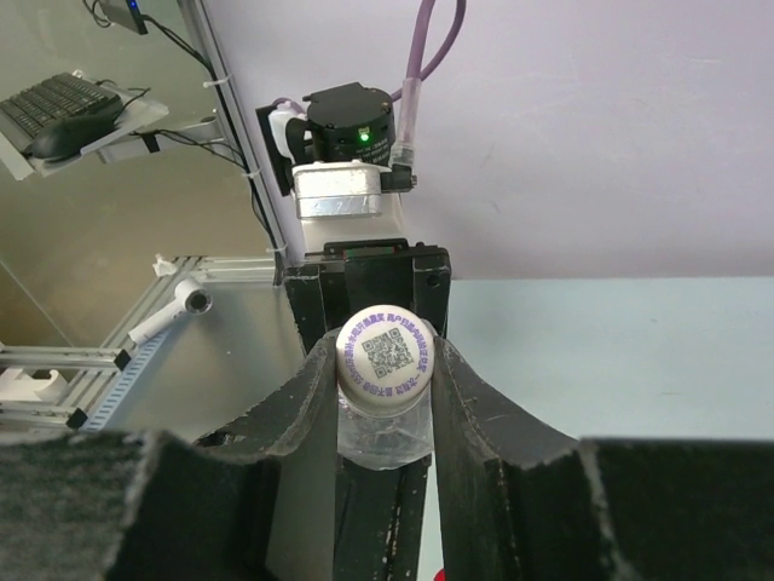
claw tip to the labelled bottle at (385, 351) distance (mm): 18
